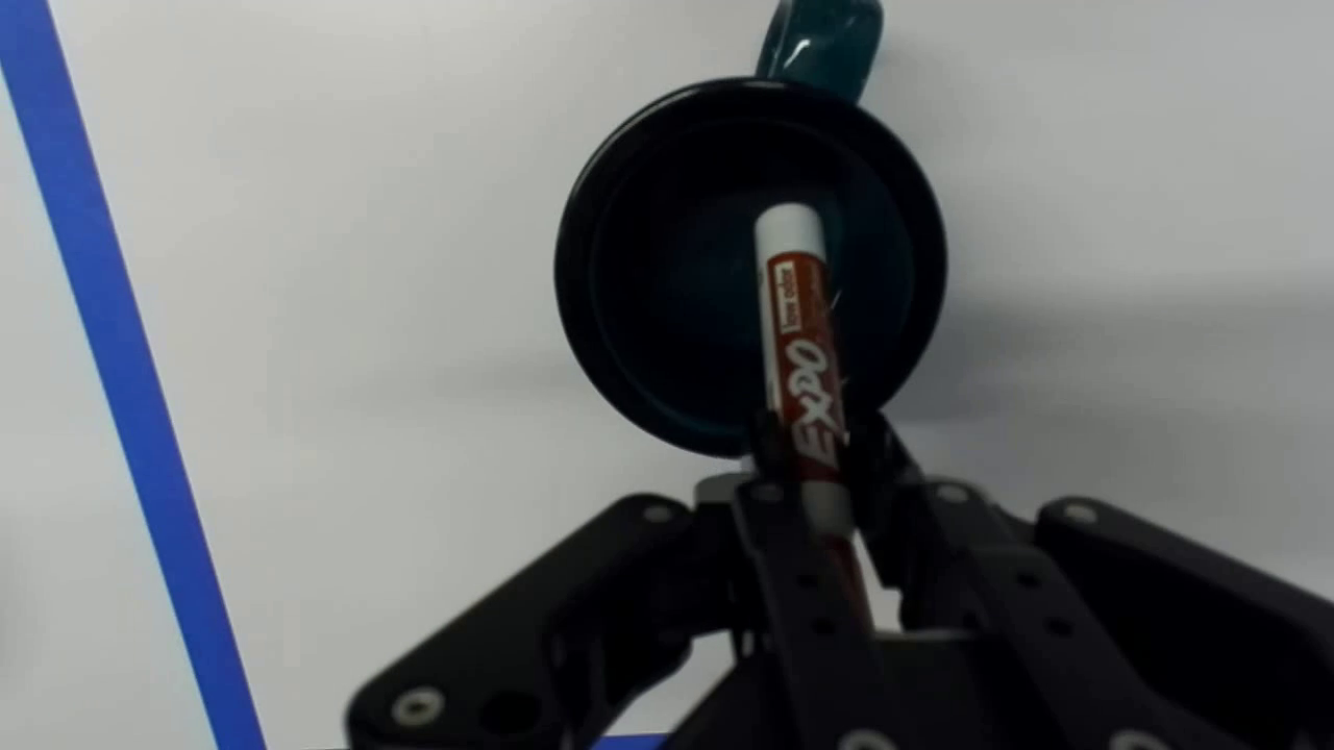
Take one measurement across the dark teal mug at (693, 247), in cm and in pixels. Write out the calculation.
Physical span ≈ 9.9 cm
Edge pixels: (556, 287), (926, 180)
Span in the image = √((926 - 556)² + (287 - 180)²) = 385 px
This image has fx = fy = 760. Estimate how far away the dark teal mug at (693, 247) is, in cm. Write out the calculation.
Distance from the camera = focal length · physical span / span in the image = 760 · 9.9 / 385 = 19.5 cm
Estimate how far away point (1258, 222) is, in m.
0.286
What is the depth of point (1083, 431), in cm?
31.5
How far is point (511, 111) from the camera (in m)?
0.275
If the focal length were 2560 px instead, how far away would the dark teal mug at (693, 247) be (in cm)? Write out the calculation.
Distance from the camera = focal length · physical span / span in the image = 2560 · 9.9 / 385 = 65.8 cm
